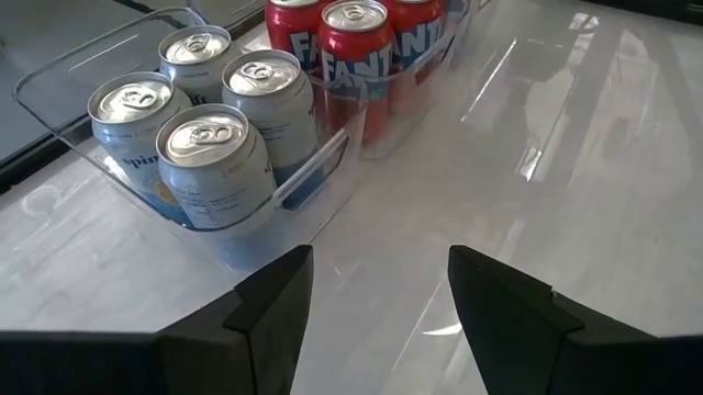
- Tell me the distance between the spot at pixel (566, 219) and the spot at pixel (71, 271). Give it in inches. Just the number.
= 17.0
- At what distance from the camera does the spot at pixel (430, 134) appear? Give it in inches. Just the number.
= 15.3
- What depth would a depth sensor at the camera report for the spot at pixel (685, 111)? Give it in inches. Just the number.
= 16.1
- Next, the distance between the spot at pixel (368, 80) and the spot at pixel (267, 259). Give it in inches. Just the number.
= 7.1
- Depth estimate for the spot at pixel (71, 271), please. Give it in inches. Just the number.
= 11.6
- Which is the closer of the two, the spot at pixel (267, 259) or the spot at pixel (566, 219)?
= spot at pixel (267, 259)
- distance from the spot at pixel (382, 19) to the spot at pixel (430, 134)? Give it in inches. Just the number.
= 5.3
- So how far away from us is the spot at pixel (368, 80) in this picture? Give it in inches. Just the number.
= 12.6
